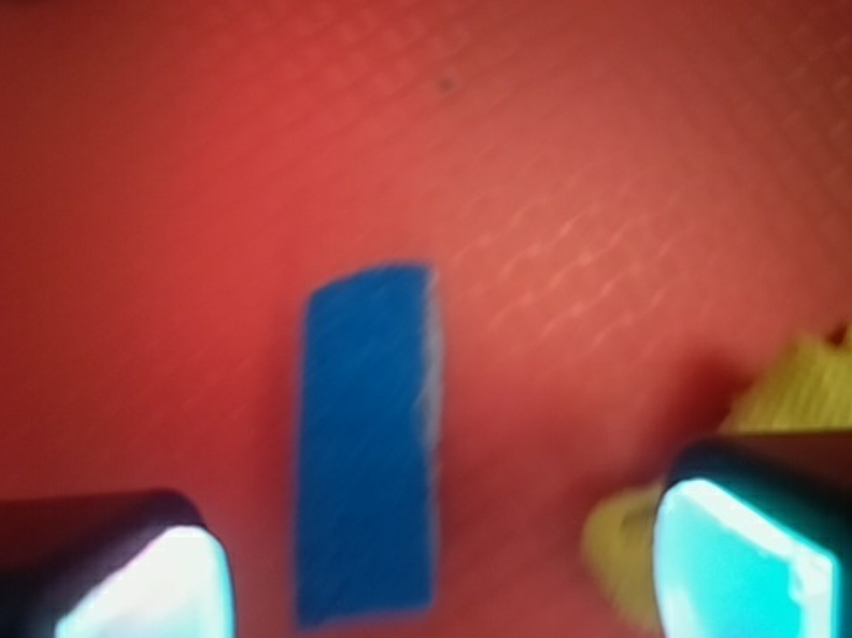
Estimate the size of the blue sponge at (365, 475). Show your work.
True span ≈ 6.8 cm
Edges: (361, 619), (373, 268)
Apparent span = √((373 − 361)² + (619 − 268)²) = 351 px
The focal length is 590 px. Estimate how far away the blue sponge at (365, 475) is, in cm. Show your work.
Depth = focal length × true span / apparent span = 590 × 6.8 / 351 = 11.4 cm
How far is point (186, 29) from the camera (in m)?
0.14
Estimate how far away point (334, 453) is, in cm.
11.3
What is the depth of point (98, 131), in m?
0.14
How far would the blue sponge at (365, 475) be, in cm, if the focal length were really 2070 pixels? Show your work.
Depth = focal length × true span / apparent span = 2070 × 6.8 / 351 = 40.1 cm
